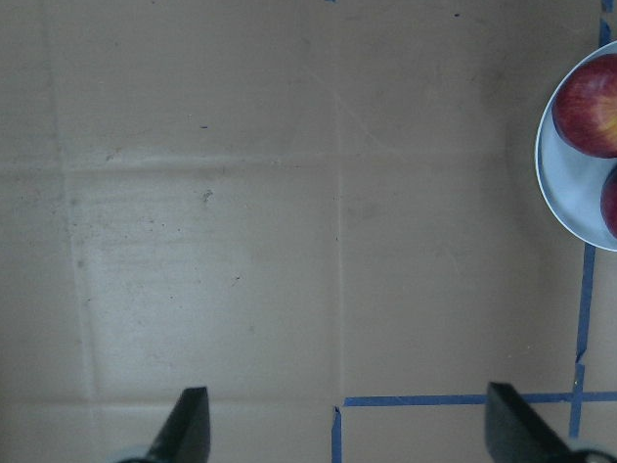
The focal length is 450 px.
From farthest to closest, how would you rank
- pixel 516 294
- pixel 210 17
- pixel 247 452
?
pixel 247 452 → pixel 516 294 → pixel 210 17

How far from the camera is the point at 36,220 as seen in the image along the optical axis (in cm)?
42.5

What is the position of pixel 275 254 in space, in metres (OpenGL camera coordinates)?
(-0.031, -0.022, -0.425)

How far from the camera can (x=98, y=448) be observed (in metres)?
0.461

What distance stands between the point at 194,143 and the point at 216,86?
0.177 ft

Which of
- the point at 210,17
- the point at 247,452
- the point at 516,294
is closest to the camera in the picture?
the point at 210,17

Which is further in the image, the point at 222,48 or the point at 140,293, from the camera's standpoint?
the point at 140,293

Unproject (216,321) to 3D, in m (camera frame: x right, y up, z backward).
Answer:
(-0.088, -0.086, -0.437)

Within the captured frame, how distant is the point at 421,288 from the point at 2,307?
1.323 feet

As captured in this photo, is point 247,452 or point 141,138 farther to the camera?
point 247,452

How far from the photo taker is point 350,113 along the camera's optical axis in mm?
404

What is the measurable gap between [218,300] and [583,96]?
13.72 inches

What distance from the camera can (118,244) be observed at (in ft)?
1.400

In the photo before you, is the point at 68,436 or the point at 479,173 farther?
the point at 68,436

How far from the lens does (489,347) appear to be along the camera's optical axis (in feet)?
1.427

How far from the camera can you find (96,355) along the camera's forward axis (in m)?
0.445

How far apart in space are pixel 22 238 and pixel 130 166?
12.6cm

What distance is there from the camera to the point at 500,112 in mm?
401

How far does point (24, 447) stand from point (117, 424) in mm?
103

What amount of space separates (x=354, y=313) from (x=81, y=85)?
323mm

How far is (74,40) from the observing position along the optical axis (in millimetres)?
398

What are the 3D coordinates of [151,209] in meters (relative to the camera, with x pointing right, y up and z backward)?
(-0.145, 0.020, -0.421)

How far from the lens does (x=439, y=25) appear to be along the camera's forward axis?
1.281 ft
